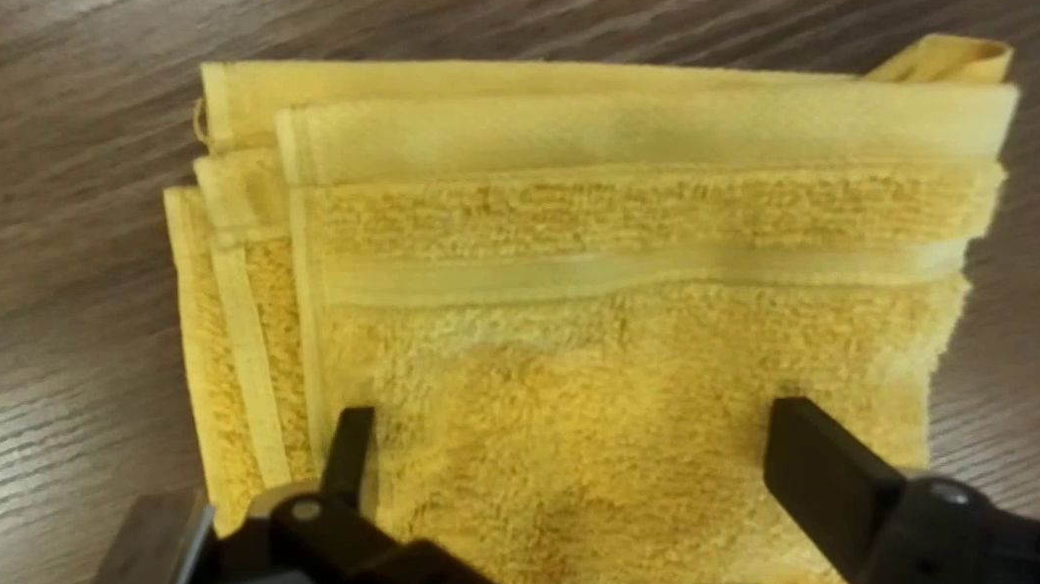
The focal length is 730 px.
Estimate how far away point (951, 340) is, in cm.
17.6
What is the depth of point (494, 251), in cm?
14.6
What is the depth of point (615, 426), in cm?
16.0
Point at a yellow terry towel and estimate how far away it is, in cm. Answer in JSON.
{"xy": [548, 255], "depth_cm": 14.7}
